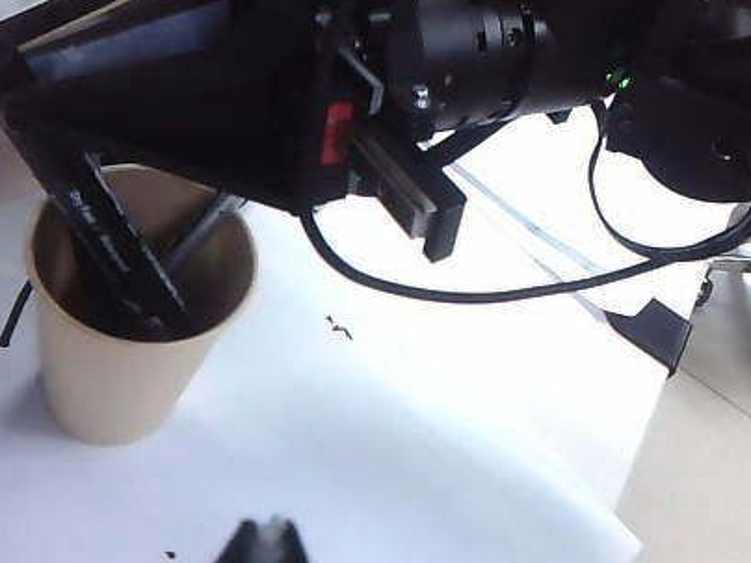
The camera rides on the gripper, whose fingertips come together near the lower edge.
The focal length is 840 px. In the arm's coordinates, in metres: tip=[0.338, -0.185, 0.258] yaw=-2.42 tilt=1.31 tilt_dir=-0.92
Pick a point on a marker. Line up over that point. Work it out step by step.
Marker: at (112, 238)
Going straight down, the gripper lands: below the image
Error right in the image ≈ -0.037 m
Error up in the image ≈ 0.137 m
Image right, in the arm's axes = (cos(yaw), sin(yaw)) = (cos(-2.42), sin(-2.42)) = (-0.751, -0.661)
Image up, in the arm's axes = (-sin(yaw), cos(yaw)) = (0.661, -0.751)
Move = error right × image right + error up × image up = -0.037 × (-0.751, -0.661) + 0.137 × (0.661, -0.751) = (0.118, -0.078) m
Goal = tip + move = (0.338, -0.185) + (0.118, -0.078) = (0.456, -0.263) m
Length of the move = √(0.118² + (-0.078)²) = 0.141 m
Lined up to begin with (within 0.02 m)? 0.141 ≥ 0.02, so no
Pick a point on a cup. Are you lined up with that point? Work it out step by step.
Cup: at (134, 366)
Going straight down, the gripper lands: below the image
Error right in the image ≈ -0.022 m
Error up in the image ≈ 0.118 m
Image right, in the arm's axes = (cos(yaw), sin(yaw)) = (cos(-2.42), sin(-2.42)) = (-0.751, -0.661)
Image up, in the arm's axes = (-sin(yaw), cos(yaw)) = (0.661, -0.751)
Move = error right × image right + error up × image up = -0.022 × (-0.751, -0.661) + 0.118 × (0.661, -0.751) = (0.095, -0.074) m
Goal = tip + move = (0.338, -0.185) + (0.095, -0.074) = (0.433, -0.259) m
Length of the move = √(0.095² + (-0.074)²) = 0.120 m
Lined up (within 0.02 m)? 0.120 ≥ 0.02, so no
